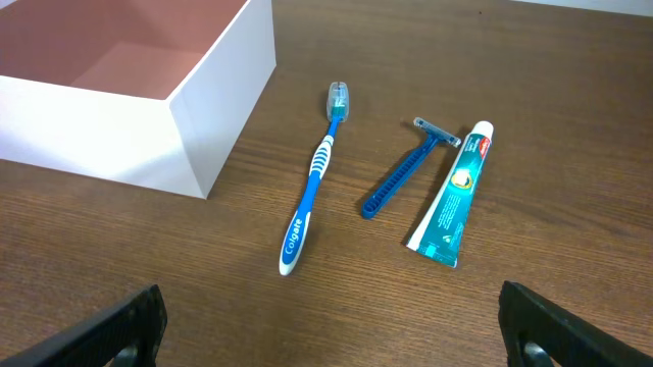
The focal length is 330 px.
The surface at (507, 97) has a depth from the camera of 35.4cm.
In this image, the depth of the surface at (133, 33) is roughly 38.2cm.
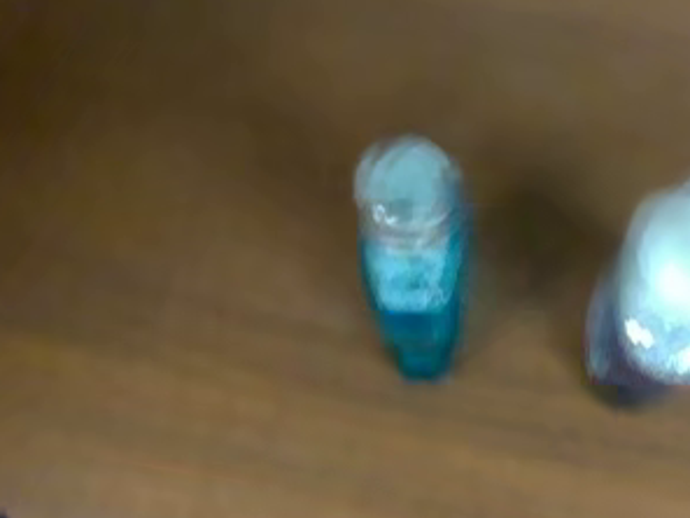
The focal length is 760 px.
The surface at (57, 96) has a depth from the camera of 50.8cm.
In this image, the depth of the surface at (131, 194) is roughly 47.4cm.
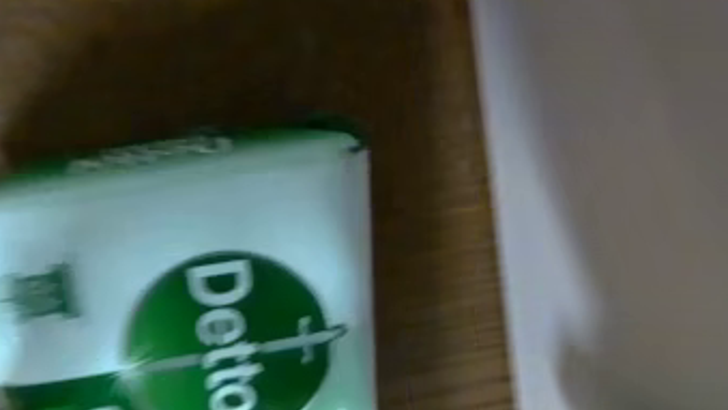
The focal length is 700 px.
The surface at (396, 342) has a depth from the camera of 12.7cm.
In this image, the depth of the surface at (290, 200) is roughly 8.7cm.
